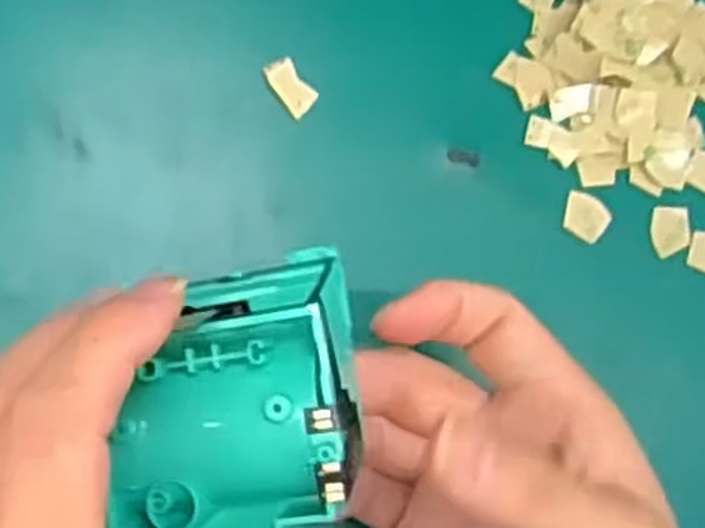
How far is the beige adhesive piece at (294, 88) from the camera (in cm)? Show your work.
Edge pixels: (270, 62), (309, 112)
Real size ≈ 2.1 cm
Size in pixels = sqrt((309 - 270)^2 + (112 - 62)^2) = 63 px
Focal length ≈ 1010 px
Distance = focal length * real size / size in pixels = 1010 * 2.1 / 63 = 33.7 cm
